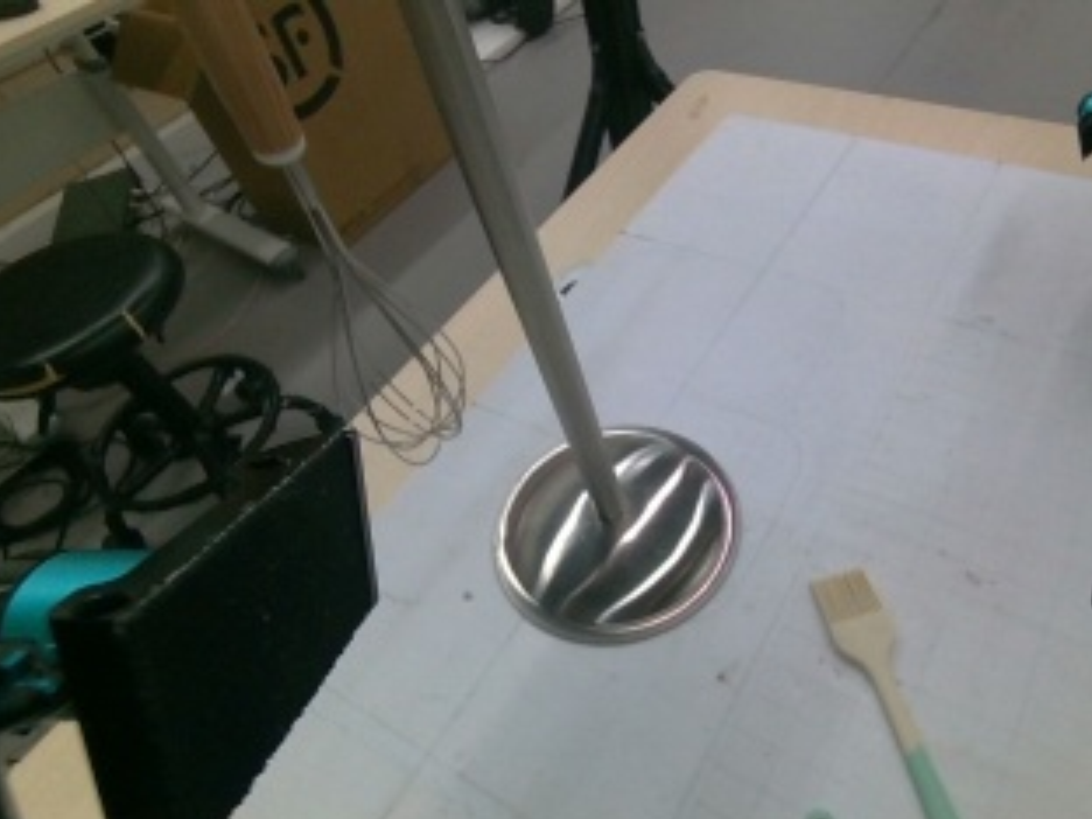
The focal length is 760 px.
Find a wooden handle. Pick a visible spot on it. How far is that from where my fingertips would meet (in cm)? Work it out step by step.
Where the fingertips would meet: at (723, 469), depth ≈ 11.4 cm
Wooden handle: at (246, 78), depth ≈ 20.6 cm
Forward = object depth - fingertip depth = 20.6 - 11.4 = 9.2 cm
Right of the fingertips ≈ -12.2 cm
Down from the fingertips ≈ -10.1 cm
Total distance = sqrt(forward^2 + right^2 + down^2) = sqrt(9.2^2 + (-12.2)^2 + (-10.1)^2) = 18.3 cm
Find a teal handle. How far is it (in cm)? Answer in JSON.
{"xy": [939, 799], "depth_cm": 34.2}
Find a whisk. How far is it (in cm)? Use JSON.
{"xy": [414, 404], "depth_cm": 54.9}
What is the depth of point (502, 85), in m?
2.110
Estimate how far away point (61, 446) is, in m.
1.396
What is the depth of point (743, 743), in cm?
37.0
